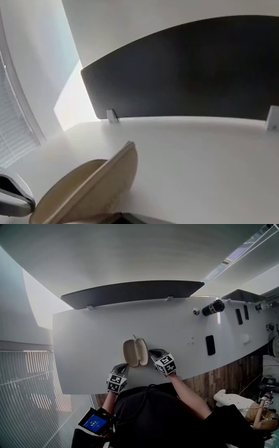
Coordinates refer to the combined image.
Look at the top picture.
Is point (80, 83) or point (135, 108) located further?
point (80, 83)

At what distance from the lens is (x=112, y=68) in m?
0.44

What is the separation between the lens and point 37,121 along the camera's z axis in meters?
0.55

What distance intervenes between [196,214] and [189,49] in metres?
0.34

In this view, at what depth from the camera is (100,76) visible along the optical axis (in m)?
0.48

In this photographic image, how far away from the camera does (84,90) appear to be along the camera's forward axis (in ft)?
2.62

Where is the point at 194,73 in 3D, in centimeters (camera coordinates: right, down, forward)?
(14.0, -10.1, 32.3)

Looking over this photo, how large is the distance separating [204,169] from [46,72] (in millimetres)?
825

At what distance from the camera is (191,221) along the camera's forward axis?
0.338 ft

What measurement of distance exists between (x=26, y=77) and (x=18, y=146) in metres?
0.36

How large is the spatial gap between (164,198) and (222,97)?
285 millimetres

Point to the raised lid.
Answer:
(93, 180)

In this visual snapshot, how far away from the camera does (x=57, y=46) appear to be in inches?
26.46

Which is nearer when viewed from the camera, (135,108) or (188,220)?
(188,220)

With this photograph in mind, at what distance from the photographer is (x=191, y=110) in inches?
14.06

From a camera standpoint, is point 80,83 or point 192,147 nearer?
point 192,147

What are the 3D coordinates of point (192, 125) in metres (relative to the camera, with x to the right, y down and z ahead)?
(0.148, 0.032, 0.345)

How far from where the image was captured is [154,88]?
1.283 ft
